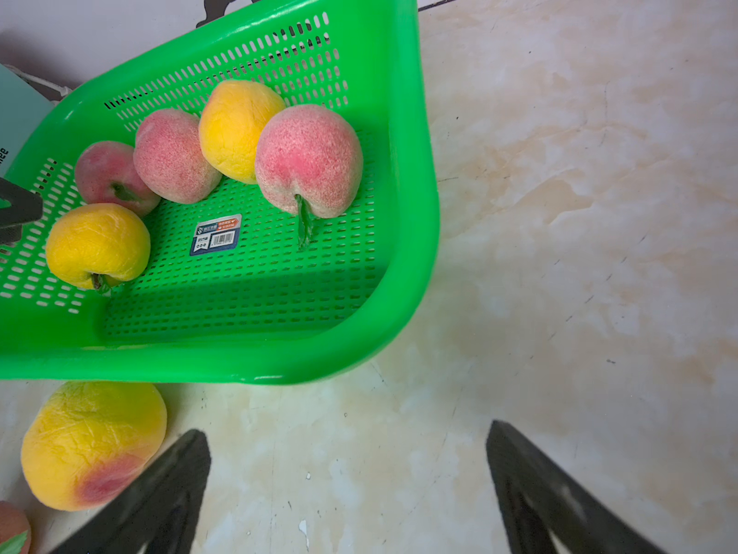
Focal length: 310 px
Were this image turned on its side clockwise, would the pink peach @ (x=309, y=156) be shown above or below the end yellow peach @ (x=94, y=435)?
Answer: below
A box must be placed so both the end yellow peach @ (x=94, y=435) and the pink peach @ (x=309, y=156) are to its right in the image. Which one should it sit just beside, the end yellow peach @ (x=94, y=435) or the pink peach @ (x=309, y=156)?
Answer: the end yellow peach
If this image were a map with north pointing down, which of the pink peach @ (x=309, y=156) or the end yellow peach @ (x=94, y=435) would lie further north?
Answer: the end yellow peach
